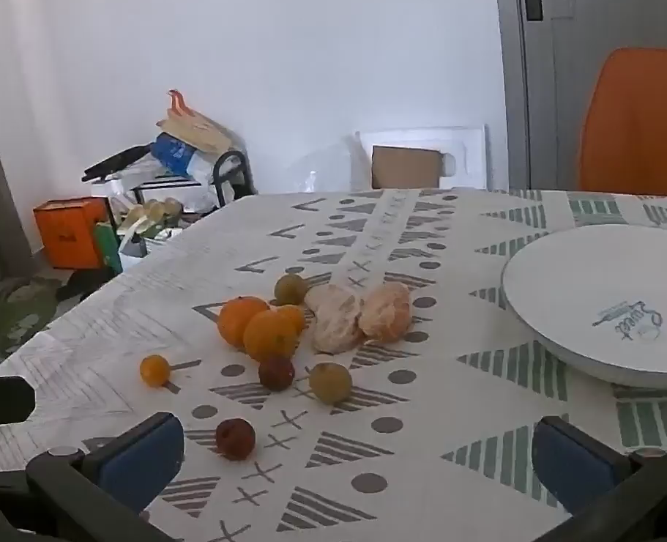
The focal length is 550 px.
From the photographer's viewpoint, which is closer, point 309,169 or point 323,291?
point 323,291

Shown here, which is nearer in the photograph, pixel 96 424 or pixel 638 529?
pixel 638 529

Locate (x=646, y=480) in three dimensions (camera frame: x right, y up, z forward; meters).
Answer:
(0.049, -0.033, 0.072)

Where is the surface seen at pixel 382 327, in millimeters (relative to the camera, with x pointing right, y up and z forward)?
(34, -39, 384)

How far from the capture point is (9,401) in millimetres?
190

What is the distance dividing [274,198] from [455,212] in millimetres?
263

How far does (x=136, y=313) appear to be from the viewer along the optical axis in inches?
19.28

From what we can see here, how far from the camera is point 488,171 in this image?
1.794m

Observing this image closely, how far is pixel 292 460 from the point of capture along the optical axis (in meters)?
0.302

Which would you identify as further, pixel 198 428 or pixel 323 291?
pixel 323 291

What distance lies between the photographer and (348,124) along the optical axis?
191.8cm

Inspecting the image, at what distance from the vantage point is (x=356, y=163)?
1835 mm

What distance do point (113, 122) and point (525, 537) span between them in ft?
8.074

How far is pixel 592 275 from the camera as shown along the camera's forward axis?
1.326ft

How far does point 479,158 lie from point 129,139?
1515mm

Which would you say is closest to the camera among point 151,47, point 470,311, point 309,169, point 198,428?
point 198,428

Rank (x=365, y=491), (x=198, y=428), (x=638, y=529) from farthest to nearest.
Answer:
(x=198, y=428), (x=365, y=491), (x=638, y=529)

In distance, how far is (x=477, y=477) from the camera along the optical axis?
0.268m

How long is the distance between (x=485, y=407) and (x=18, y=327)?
232.6 centimetres

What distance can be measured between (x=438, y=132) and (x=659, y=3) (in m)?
0.874

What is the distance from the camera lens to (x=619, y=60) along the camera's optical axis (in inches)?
28.78

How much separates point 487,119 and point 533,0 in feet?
1.426

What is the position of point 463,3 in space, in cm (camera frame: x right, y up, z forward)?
(40.8, 86.4, 158.1)
